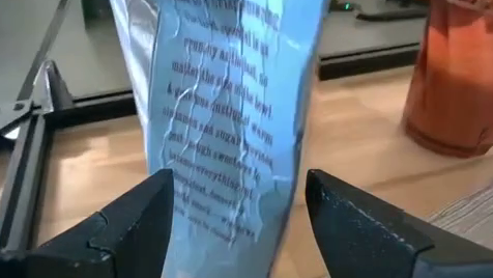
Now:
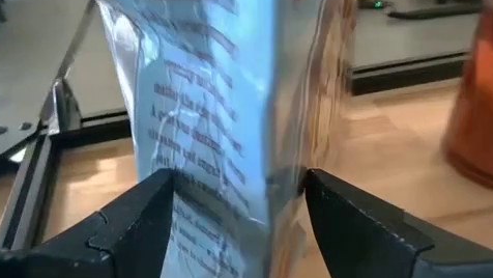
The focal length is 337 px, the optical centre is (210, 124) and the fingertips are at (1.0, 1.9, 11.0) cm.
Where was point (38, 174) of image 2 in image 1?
[35, 150]
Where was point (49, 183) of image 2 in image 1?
[44, 158]
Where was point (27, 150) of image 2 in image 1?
[21, 129]
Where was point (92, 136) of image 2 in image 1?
[82, 117]
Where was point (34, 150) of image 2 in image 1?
[29, 129]
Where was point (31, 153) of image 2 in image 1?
[26, 130]
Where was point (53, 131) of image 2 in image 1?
[47, 110]
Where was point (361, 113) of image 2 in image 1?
[332, 95]
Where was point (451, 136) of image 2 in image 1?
[408, 112]
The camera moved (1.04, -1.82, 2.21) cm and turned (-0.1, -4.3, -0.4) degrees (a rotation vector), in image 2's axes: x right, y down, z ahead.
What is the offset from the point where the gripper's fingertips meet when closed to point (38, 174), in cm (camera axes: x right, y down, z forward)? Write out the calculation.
In image 1: (35, 150)
Lens distortion: small
Without the rotation = (35, 150) rotated by (0.1, 4.3, 0.4) degrees = (66, 147)
Disparity in x = 66 - 38 = 28 px
Pixels from centre = 66 - 210 = -144 px
Depth = (focal length · move right - pixels from centre · move ahead) / disparity = (337 · 1.04 - (-144) · 2.21) / 28 = (350.48 - (-318.24)) / 28 = 668.72 / 28 = 23.9 cm
Right of the camera = (x - centre x) · depth / focal length = (38 - 210) · 23.9 / 337 = -12.2 cm
Down from the camera = (y - centre y) · depth / focal length = (174 - 124) · 23.9 / 337 = 3.5 cm
From the fingertips = (right, down, depth) - fingertips = (-12.2, 3.5, 23.9) - (1.0, 1.9, 11.0) = (-13.2, 1.6, 12.9) cm
Between the fingers? no
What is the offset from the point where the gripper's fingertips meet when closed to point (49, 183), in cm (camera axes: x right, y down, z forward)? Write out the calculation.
In image 1: (44, 158)
Lens distortion: small
Without the rotation = (44, 158) rotated by (0.1, 4.3, 0.4) degrees = (74, 155)
Disparity in y = 155 - 183 = -28 px
Pixels from centre = 155 - 124 = 31 px
Depth = (focal length · move down - pixels from centre · move ahead) / disparity = (337 · (-1.82) - 31 · 2.21) / (-28) = (-613.34 - 68.51) / (-28) = -681.85 / (-28) = 24.4 cm
Right of the camera = (x - centre x) · depth / focal length = (49 - 210) · 24.4 / 337 = -11.7 cm
Down from the camera = (y - centre y) · depth / focal length = (183 - 124) · 24.4 / 337 = 4.3 cm
From the fingertips = (right, down, depth) - fingertips = (-11.7, 4.3, 24.4) - (1.0, 1.9, 11.0) = (-12.7, 2.4, 13.4) cm
Between the fingers? no
